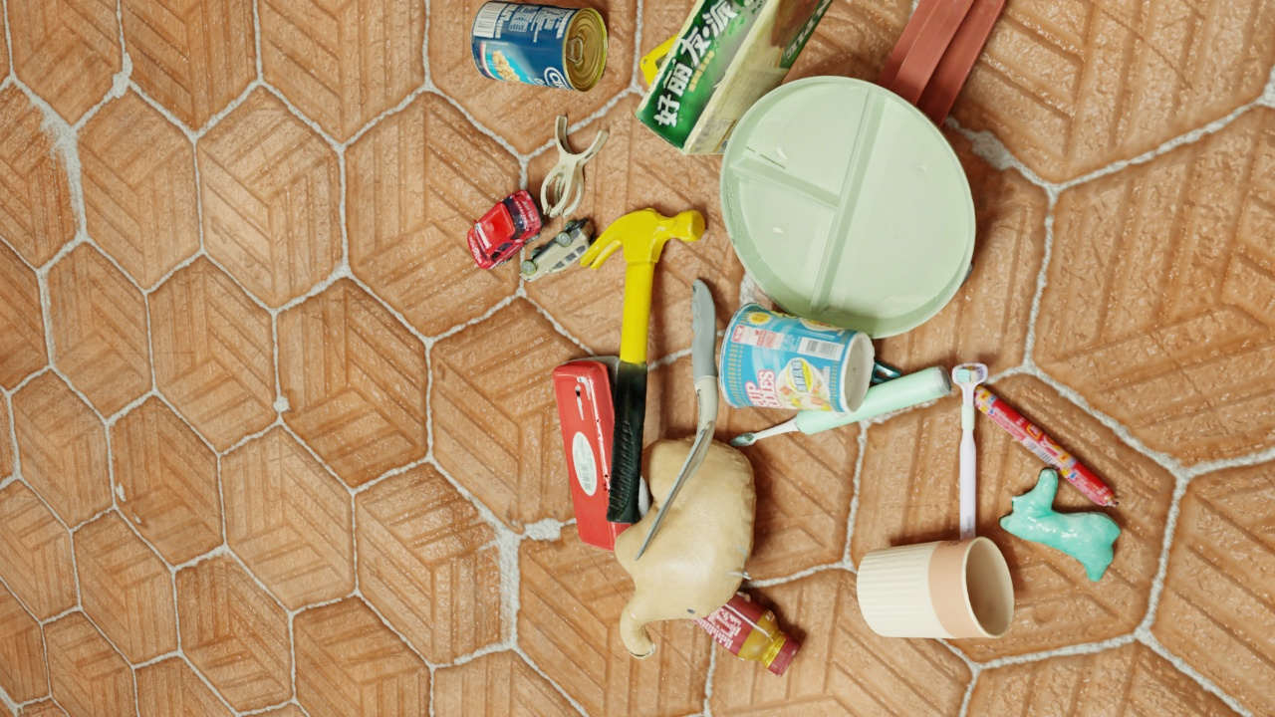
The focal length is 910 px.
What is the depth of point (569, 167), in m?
0.90
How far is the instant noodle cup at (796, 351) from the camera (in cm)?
80.1
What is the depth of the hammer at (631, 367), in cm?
87.7
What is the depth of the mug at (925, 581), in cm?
80.2
